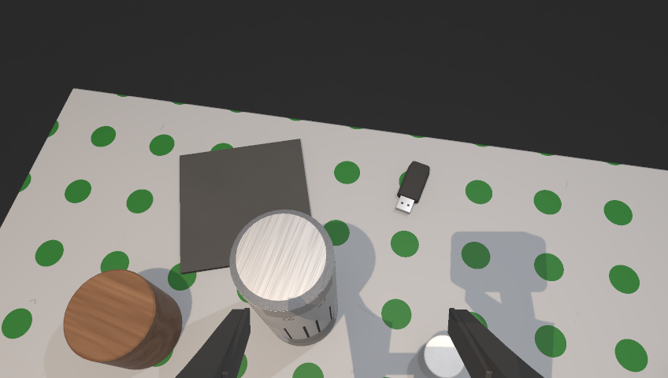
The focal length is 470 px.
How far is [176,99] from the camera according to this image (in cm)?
161.1

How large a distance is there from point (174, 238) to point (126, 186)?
0.224ft

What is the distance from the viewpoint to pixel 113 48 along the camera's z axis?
1.719m

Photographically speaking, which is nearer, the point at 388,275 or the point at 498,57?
the point at 388,275

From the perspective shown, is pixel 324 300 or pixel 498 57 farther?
pixel 498 57

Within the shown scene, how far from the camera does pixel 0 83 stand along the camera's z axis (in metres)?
1.657

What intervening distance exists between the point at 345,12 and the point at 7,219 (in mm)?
1579

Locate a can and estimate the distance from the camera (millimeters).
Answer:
(287,275), 227 millimeters

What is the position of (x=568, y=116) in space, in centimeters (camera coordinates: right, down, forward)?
(77.7, -23.9, 154.7)

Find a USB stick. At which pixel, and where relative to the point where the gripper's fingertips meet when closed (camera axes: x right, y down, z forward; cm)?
[412, 186], offset (5.9, -4.9, 22.1)

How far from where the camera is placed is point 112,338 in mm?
290

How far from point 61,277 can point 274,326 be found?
20.3cm

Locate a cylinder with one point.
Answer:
[439, 358]

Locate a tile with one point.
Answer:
[235,197]

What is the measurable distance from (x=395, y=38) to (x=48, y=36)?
4.254 feet

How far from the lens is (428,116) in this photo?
1.558m

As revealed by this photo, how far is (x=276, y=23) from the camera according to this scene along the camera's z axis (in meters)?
1.757

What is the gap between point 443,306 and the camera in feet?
1.151

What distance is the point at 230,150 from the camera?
0.410m

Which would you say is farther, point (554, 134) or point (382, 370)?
point (554, 134)

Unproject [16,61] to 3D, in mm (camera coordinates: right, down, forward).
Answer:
(-1158, -464, 1700)
